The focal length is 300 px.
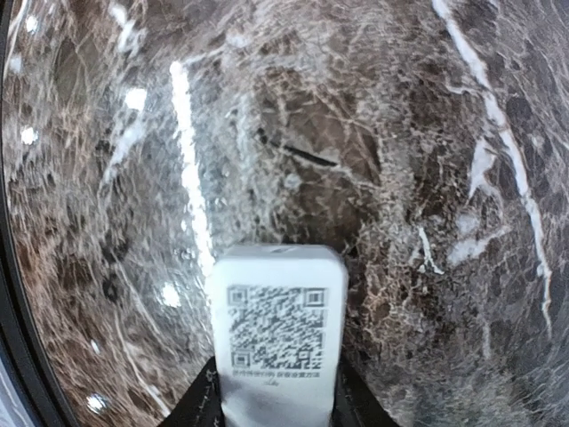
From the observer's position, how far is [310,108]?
91 millimetres

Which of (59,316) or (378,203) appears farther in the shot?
(59,316)

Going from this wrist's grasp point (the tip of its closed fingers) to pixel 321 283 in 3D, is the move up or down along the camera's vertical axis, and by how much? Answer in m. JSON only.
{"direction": "up", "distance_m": 0.035}

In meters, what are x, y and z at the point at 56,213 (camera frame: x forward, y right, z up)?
(0.106, -0.093, 0.000)

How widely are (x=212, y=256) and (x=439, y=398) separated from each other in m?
0.107

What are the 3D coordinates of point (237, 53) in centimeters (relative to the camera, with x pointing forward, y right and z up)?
(9.1, -1.3, 5.3)

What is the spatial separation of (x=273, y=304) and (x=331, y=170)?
44mm

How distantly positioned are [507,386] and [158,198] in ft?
0.538

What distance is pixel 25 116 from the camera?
0.103 meters

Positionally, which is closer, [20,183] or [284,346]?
[284,346]

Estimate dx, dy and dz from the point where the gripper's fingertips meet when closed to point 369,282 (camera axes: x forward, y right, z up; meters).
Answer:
(0.001, 0.030, 0.030)

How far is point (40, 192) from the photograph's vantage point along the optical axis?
10.6 cm

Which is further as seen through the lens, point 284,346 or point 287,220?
point 287,220

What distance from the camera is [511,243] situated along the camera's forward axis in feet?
0.286

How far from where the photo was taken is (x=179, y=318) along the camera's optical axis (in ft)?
0.340

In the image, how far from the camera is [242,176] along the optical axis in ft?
0.313

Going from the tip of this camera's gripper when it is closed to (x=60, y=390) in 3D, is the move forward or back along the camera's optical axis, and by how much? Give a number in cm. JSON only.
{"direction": "forward", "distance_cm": 2.6}

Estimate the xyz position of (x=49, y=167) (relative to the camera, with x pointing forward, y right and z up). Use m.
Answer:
(0.104, -0.097, 0.020)

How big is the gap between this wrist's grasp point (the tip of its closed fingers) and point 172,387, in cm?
5.0

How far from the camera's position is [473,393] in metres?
0.094

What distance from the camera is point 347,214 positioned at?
93 millimetres

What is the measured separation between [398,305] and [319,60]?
0.085 metres

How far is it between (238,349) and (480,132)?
101mm

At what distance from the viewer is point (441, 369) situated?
0.311 feet
